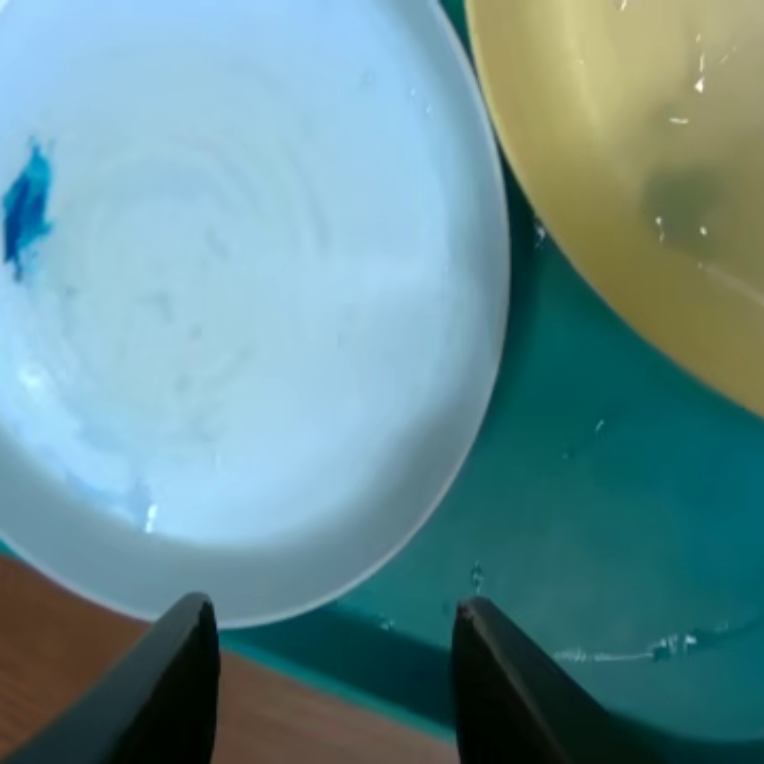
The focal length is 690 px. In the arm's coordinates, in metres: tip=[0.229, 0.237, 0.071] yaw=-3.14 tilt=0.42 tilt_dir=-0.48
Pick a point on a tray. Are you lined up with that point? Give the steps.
Tray: pixel (678, 529)
Spot straight below the gripper: (427, 488)
Error right in the image ≈ 0.049 m
Error up in the image ≈ -0.008 m
Image right, in the arm's axes = (cos(yaw), sin(yaw)) = (cos(-3.14), sin(-3.14)) = (-1.000, -0.002)
Image up, in the arm's axes = (-sin(yaw), cos(yaw)) = (0.002, -1.000)
Move = error right * image right + error up * image up = 0.049 * (-1.000, -0.002) + (-0.008) * (0.002, -1.000) = (-0.049, 0.008) m
New position = tip + move = (0.229, 0.237) + (-0.049, 0.008) = (0.180, 0.245) m
Length of the move = sqrt((-0.049)^2 + 0.008^2) = 0.050 m
Lined up (within 0.02 m)? 0.050 >= 0.02, so no
